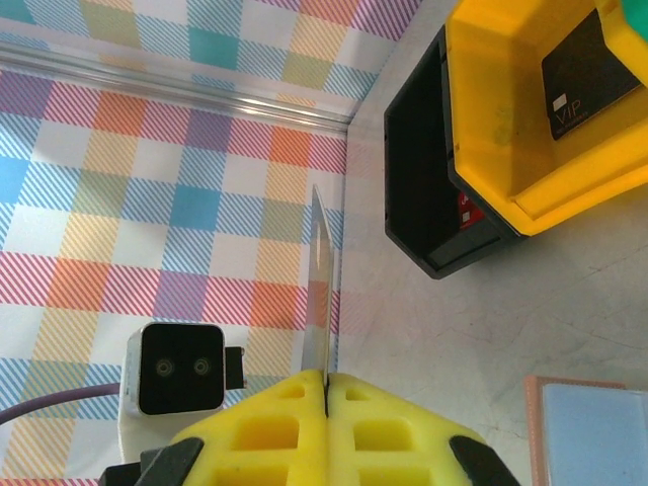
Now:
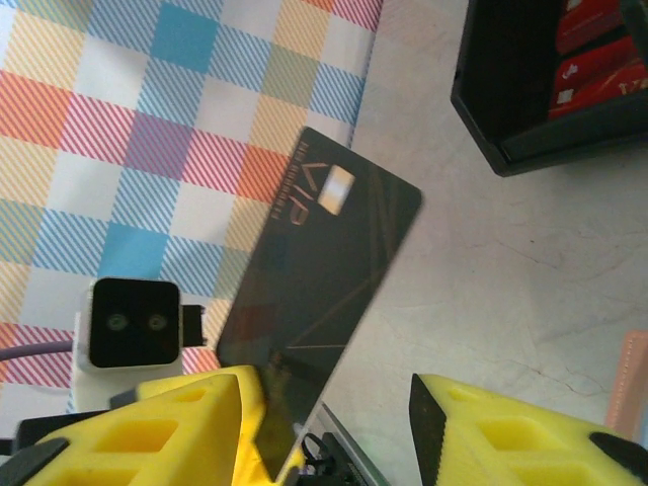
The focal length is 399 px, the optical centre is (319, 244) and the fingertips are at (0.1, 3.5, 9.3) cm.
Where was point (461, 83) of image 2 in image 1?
[390, 221]
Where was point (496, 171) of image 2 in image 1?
[431, 276]
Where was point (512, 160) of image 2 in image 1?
[439, 267]
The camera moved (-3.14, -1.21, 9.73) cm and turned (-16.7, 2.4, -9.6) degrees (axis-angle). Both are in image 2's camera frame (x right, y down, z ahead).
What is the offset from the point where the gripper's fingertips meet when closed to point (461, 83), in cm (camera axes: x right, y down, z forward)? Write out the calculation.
Match in image 1: (390, 221)
Lens distortion: small
Without the rotation = (390, 221) rotated by (16.7, -2.4, 9.6) degrees = (389, 112)
Shift in x = 389 - 461 = -72 px
Pixels from centre = 389 - 319 = 70 px
Depth = (focal length * move right - pixels from centre * move ahead) / shift = (399 * (-3.14) - 70 * 9.73) / (-72) = (-1252.86 - 681.1) / (-72) = -1933.96 / (-72) = 26.9 cm
Right of the camera = (x - centre x) * depth / focal length = (461 - 319) * 26.9 / 399 = 9.6 cm
Down from the camera = (y - centre y) * depth / focal length = (83 - 244) * 26.9 / 399 = -10.9 cm
Offset = (right, down, depth) - fingertips = (9.6, -10.9, 26.9) - (0.1, 3.5, 9.3) = (9.5, -14.4, 17.6) cm
Between the fingers? no
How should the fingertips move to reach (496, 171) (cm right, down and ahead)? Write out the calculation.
Match in image 1: (431, 276)
Lens distortion: small
Without the rotation = (431, 276) rotated by (16.7, -2.4, 9.6) degrees = (417, 176)
Shift in x = 417 - 496 = -79 px
Pixels from centre = 417 - 319 = 98 px
Depth = (focal length * move right - pixels from centre * move ahead) / shift = (399 * (-3.14) - 98 * 9.73) / (-79) = (-1252.86 - 953.54) / (-79) = -2206.4 / (-79) = 27.9 cm
Right of the camera = (x - centre x) * depth / focal length = (496 - 319) * 27.9 / 399 = 12.4 cm
Down from the camera = (y - centre y) * depth / focal length = (171 - 244) * 27.9 / 399 = -5.1 cm
Offset = (right, down, depth) - fingertips = (12.4, -5.1, 27.9) - (0.1, 3.5, 9.3) = (12.3, -8.6, 18.6) cm
Between the fingers? no
